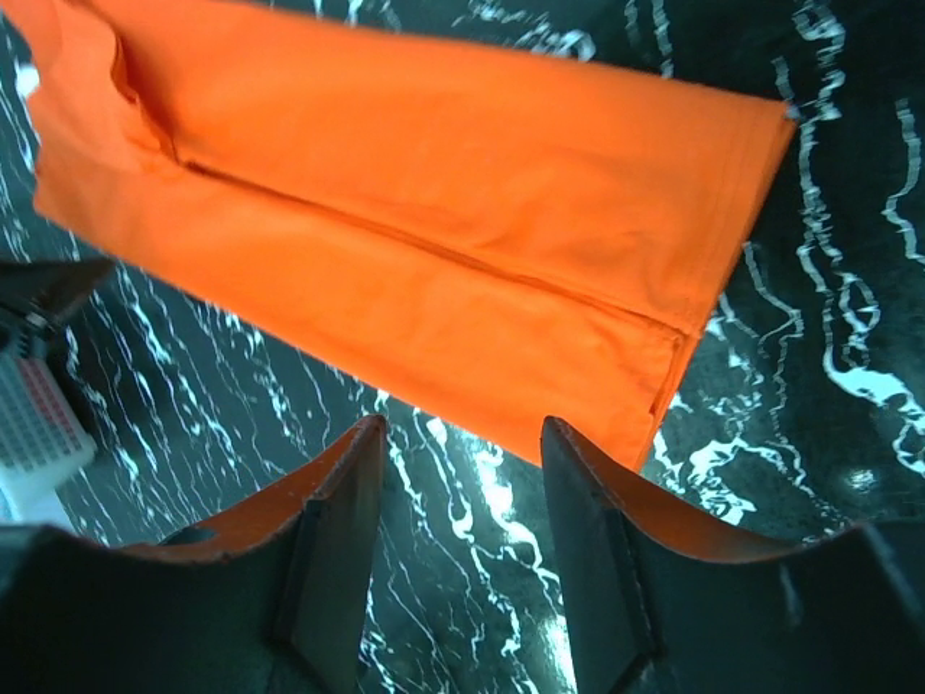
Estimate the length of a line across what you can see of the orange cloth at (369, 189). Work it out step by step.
Real size ≈ 21.4 cm
Edges: (333, 363), (402, 36)
Apparent size = √((402 - 333)² + (363 - 36)²) = 334 px
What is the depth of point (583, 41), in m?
0.27
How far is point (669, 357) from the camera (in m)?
0.28
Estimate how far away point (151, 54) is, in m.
0.39
